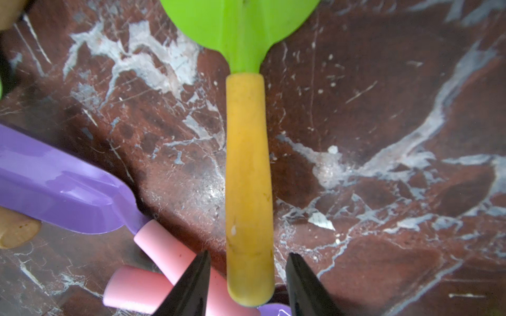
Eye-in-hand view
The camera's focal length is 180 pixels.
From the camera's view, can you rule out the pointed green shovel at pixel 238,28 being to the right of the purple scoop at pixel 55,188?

no

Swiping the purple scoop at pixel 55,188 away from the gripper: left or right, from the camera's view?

left

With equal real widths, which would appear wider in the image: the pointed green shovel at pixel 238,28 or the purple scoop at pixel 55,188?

the pointed green shovel

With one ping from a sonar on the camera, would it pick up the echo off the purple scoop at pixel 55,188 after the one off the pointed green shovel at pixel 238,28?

yes

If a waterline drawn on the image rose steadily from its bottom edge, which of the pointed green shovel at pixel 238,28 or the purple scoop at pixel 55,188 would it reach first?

the purple scoop

